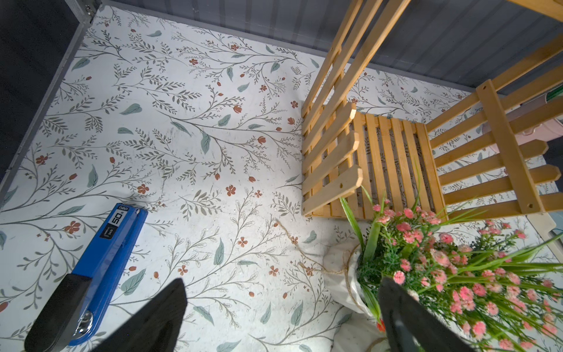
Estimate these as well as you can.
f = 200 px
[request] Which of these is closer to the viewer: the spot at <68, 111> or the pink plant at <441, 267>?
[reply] the pink plant at <441, 267>
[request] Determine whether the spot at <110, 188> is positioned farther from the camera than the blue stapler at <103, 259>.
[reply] yes
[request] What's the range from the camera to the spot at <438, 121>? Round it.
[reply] 42 centimeters
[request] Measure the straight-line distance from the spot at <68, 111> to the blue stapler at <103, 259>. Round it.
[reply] 24 centimeters
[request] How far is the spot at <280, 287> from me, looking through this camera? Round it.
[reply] 30 centimeters
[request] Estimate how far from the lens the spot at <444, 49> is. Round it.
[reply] 51 centimeters
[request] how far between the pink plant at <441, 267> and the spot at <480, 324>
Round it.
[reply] 4 centimeters
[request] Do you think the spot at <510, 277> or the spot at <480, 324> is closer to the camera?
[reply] the spot at <480, 324>
